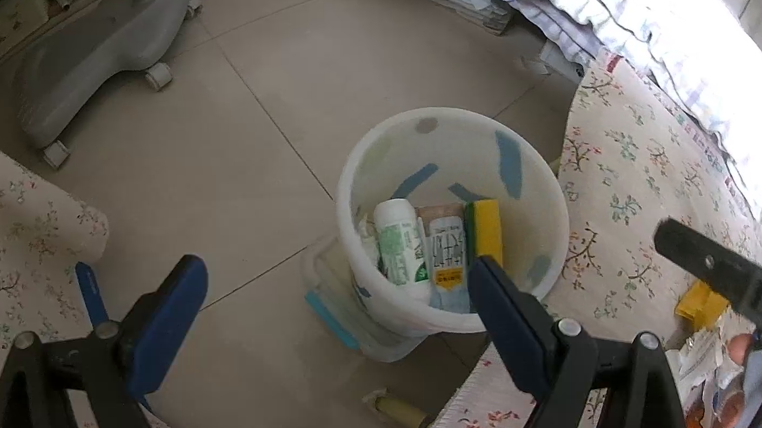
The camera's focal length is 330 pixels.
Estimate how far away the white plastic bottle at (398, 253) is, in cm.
28.4
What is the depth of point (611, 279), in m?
0.184
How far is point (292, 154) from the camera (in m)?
0.602
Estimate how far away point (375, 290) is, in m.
0.193
